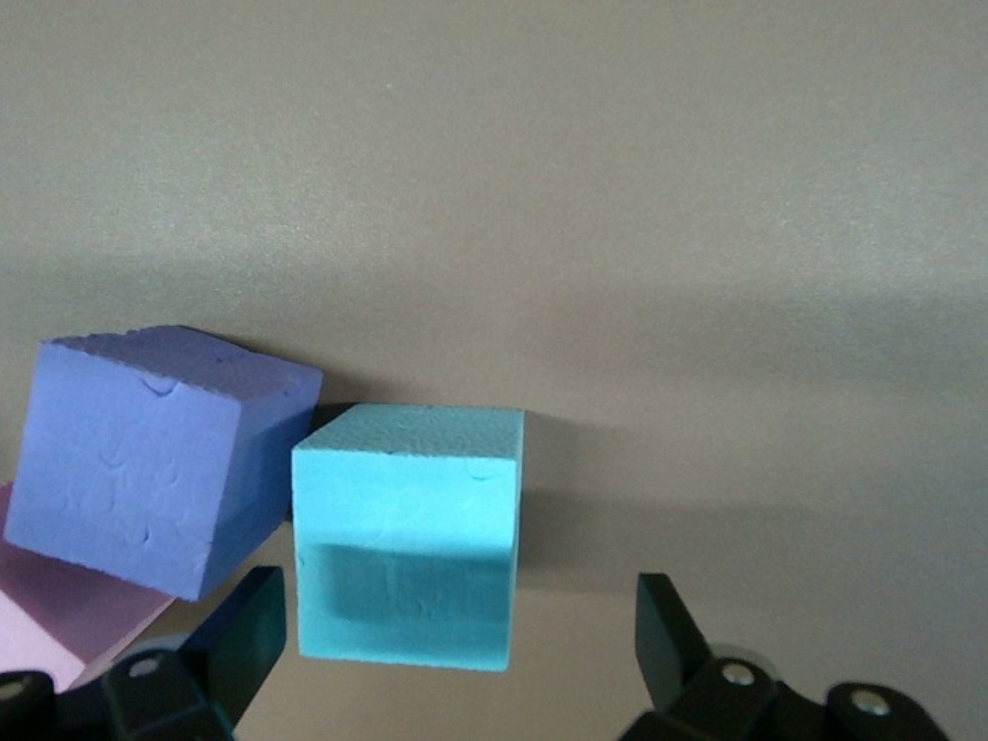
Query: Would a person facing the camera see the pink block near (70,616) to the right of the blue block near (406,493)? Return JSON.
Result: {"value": "yes"}
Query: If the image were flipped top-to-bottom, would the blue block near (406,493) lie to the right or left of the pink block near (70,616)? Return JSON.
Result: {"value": "right"}
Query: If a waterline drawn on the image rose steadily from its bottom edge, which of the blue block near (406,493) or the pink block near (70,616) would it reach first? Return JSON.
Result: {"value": "the pink block"}
